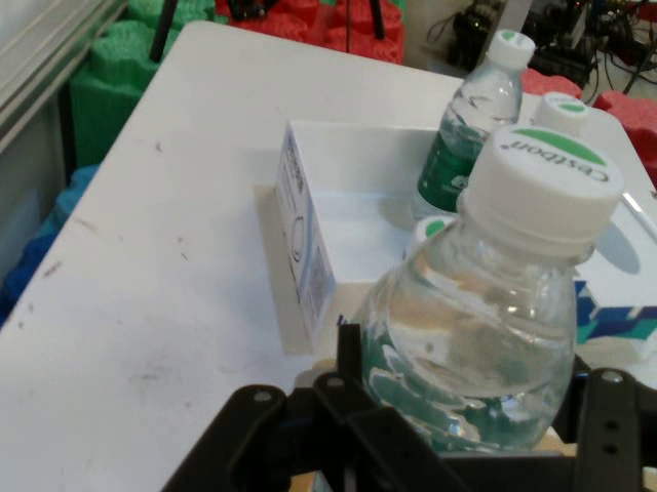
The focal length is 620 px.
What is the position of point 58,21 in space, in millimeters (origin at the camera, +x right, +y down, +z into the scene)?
(-347, -288, 801)

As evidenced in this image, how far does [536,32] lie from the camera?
2.099m

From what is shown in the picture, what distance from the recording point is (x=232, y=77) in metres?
0.739

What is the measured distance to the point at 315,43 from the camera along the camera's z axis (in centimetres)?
104.7

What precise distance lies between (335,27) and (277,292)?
0.702m

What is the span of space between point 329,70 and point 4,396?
555 mm

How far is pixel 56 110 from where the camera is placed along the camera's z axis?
981 millimetres

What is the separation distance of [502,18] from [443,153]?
94.2 cm

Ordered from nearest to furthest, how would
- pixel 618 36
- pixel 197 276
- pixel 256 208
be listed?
pixel 197 276, pixel 256 208, pixel 618 36

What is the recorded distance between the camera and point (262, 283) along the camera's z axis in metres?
0.506

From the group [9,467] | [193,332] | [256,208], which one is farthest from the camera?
[256,208]

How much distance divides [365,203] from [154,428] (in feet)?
0.991

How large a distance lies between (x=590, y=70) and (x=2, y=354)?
6.725ft

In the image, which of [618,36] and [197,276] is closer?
[197,276]

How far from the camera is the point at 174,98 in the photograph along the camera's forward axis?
0.679 m

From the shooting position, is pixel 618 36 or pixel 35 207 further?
pixel 618 36

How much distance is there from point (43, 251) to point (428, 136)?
49.4 cm

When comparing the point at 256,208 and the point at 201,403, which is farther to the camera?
the point at 256,208

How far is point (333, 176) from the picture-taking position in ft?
1.951

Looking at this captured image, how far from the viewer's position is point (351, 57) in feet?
2.736

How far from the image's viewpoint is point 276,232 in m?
0.554

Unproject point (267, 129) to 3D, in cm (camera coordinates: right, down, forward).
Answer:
(-6.7, -12.6, 67.2)

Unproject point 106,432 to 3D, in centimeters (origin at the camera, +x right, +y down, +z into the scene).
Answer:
(-13.8, 11.6, 38.9)
